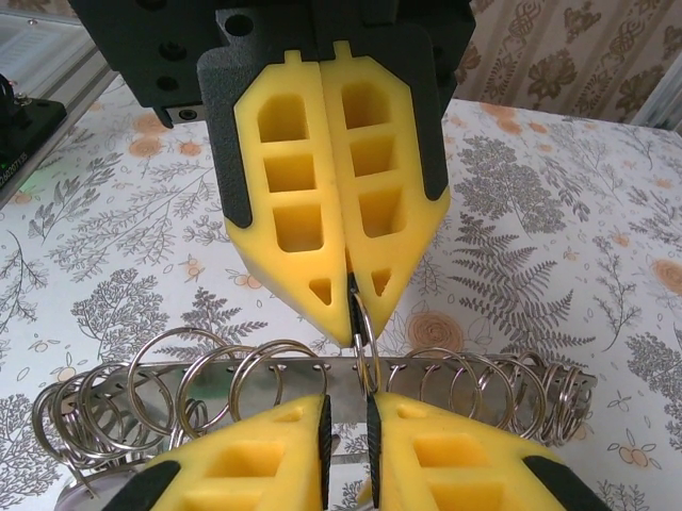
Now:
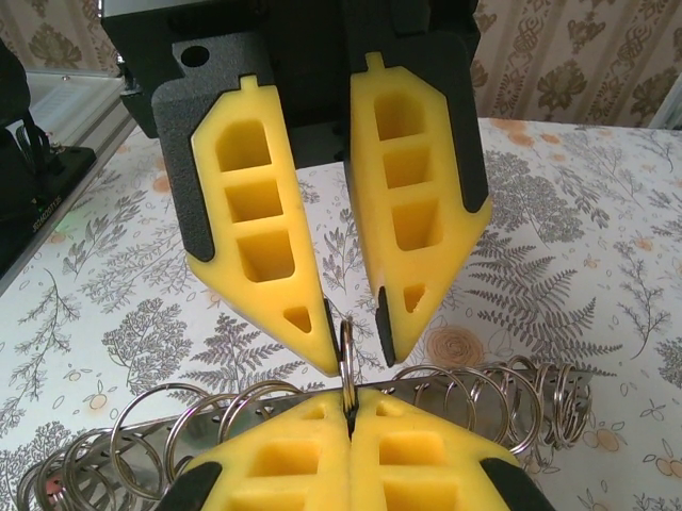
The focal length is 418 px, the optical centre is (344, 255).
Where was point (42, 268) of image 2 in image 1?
[5, 230]
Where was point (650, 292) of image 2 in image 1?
[624, 287]
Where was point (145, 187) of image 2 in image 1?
[120, 150]
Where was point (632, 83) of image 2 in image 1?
[620, 78]
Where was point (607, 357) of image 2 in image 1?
[581, 348]
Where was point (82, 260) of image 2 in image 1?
[50, 224]
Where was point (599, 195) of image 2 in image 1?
[581, 188]
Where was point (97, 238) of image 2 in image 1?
[67, 202]
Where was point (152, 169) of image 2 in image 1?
[129, 131]
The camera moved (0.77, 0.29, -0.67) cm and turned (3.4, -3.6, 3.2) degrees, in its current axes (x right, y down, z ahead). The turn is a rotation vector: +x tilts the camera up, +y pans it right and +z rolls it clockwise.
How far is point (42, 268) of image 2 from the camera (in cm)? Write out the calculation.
Match in image 1: (5, 230)
Lens distortion: small
With the camera's turn undone = (5, 230) rotated by (-3.4, 3.6, -3.2) degrees = (46, 273)
Parallax in y = 273 − 268 = 5 px, too small to triangulate
Depth ≈ 31.3 cm
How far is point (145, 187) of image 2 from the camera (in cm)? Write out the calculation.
Match in image 1: (120, 150)
Lens distortion: small
With the camera's turn undone = (120, 150) rotated by (-3.4, 3.6, -3.2) degrees = (151, 190)
Parallax in x = 151 − 145 = 6 px, too small to triangulate
Depth ≈ 39.3 cm
